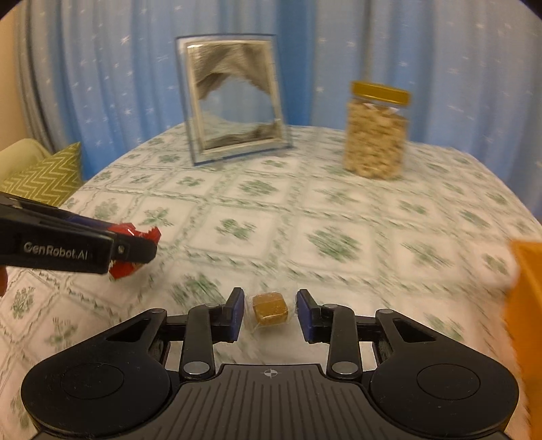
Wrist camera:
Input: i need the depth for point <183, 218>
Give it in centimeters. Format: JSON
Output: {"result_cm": 27.3}
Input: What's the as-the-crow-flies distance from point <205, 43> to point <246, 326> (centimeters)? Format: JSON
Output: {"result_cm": 39.2}
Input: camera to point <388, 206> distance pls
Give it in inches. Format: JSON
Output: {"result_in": 11.1}
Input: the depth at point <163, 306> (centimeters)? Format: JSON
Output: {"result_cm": 18.4}
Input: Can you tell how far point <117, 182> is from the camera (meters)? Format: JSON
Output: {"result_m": 0.357}
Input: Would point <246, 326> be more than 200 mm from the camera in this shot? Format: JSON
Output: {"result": false}
